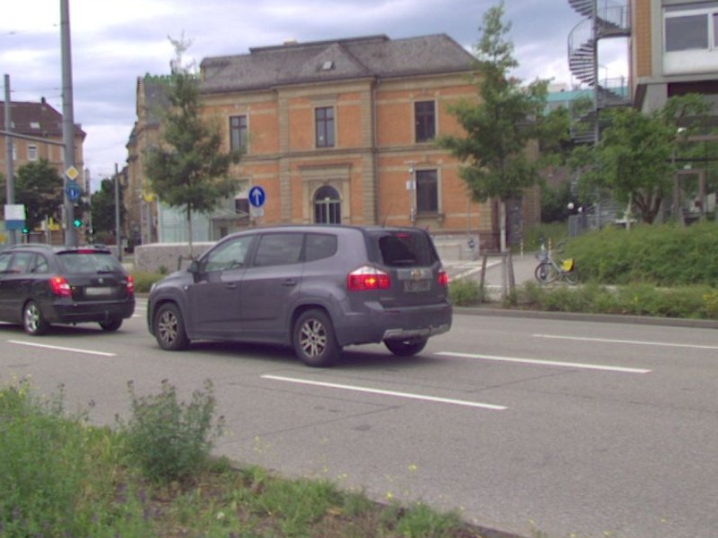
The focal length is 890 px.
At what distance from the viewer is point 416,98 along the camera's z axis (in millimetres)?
54060

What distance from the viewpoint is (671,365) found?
35.6 ft

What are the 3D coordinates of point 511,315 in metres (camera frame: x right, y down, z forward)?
(3.06, 0.90, 18.27)

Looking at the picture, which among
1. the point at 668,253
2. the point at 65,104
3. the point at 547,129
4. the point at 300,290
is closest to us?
the point at 300,290

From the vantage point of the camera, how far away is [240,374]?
1017 centimetres

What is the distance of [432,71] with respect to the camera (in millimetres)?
53965

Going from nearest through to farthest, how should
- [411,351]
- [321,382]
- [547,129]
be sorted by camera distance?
[321,382] → [411,351] → [547,129]

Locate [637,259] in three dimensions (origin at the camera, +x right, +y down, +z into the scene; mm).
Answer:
(7085, -241, 23290)

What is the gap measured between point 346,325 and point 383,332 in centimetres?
41

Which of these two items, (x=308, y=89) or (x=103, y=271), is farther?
(x=308, y=89)

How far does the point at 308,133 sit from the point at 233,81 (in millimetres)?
7198

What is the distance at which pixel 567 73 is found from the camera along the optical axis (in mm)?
48783

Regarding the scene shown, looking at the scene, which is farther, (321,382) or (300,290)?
(300,290)

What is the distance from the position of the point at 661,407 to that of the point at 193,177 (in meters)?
20.2

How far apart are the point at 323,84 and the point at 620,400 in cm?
4789

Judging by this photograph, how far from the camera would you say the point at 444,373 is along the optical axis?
10.3 m

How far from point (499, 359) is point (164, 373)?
14.0 feet

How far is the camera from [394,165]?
179 ft

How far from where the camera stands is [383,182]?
5485 cm

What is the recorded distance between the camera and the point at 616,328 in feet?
53.7

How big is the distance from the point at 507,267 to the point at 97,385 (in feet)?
36.7

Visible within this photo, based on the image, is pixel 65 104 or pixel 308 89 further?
pixel 308 89

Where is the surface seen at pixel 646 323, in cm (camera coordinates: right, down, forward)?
(502, 93, 1609)
